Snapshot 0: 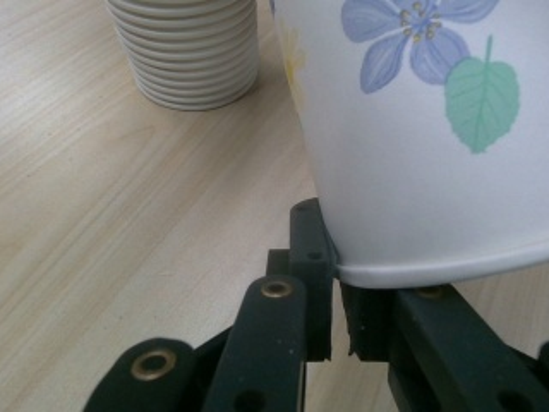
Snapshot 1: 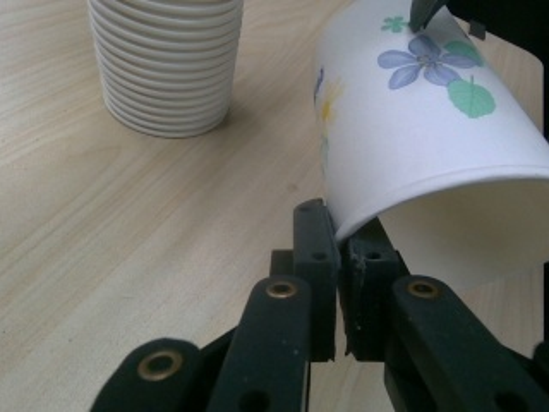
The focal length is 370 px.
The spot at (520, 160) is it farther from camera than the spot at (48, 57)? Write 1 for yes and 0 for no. 0
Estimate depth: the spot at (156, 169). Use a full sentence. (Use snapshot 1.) In camera coordinates, the spot at (156, 169) has a depth of 19.8 cm.
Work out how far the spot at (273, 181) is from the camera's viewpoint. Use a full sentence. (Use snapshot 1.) From where the picture was taken, the spot at (273, 181) is about 21.1 cm away.
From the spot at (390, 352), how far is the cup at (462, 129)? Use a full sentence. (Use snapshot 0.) A straight line from the spot at (390, 352) to the cup at (462, 129) would be 4.7 cm long.
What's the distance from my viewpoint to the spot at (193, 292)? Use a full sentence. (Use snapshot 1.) The spot at (193, 292) lies at roughly 16.1 cm from the camera.
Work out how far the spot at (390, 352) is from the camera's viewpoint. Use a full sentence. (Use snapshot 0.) The picture puts the spot at (390, 352) at a depth of 7.7 cm.
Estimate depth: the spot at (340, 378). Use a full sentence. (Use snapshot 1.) From the lens, the spot at (340, 378) is about 15.1 cm away.
